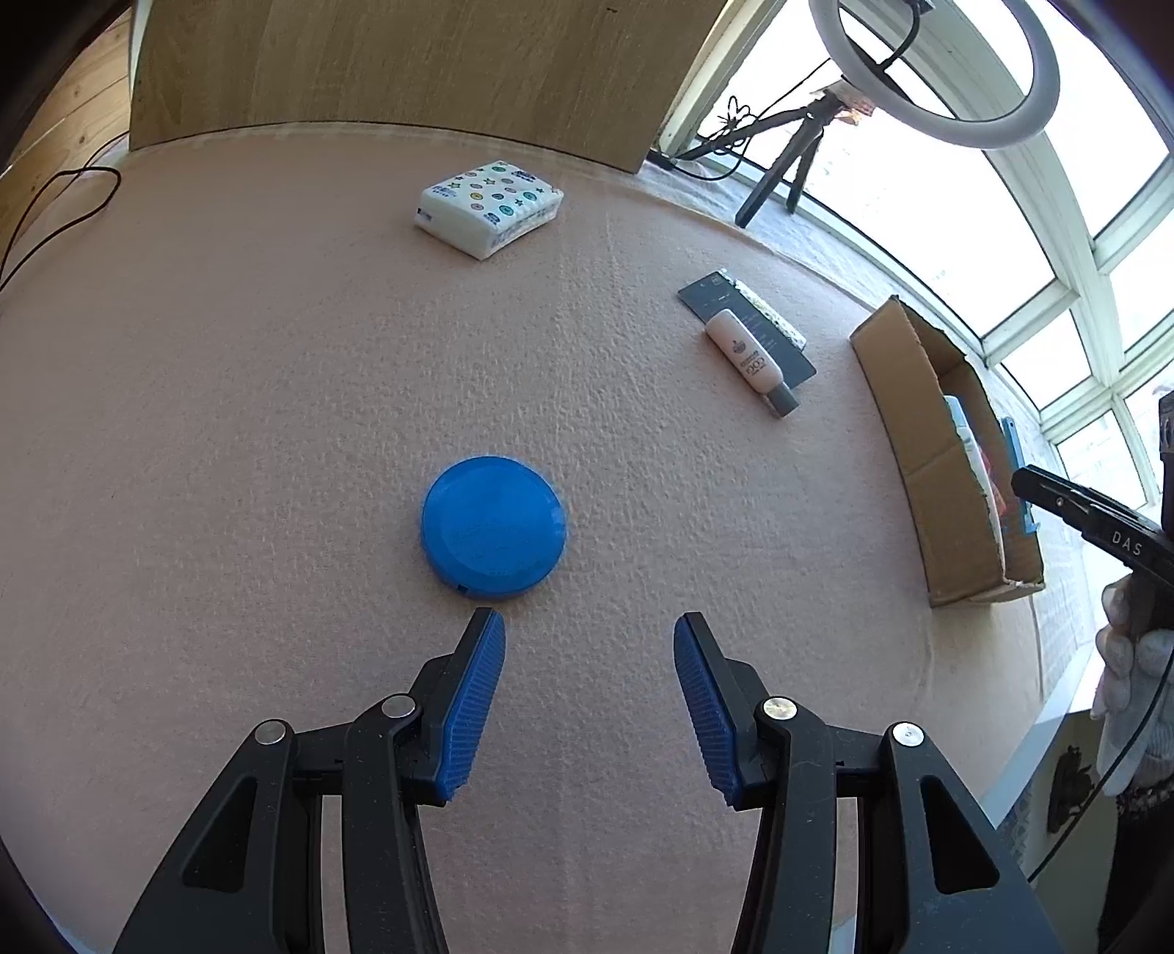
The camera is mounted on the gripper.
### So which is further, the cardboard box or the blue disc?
The cardboard box

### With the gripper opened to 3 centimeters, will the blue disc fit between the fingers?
No

